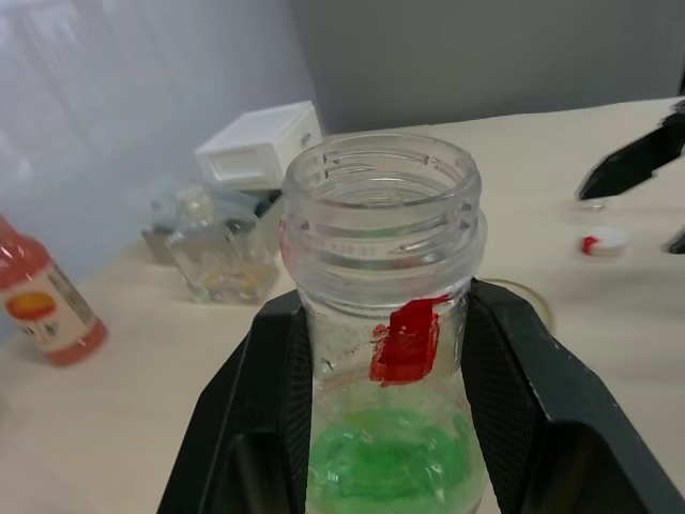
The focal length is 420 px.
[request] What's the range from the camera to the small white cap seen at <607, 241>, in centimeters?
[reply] 39.1
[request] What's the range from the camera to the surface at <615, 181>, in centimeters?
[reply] 29.3
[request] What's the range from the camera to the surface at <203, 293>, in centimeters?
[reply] 46.7
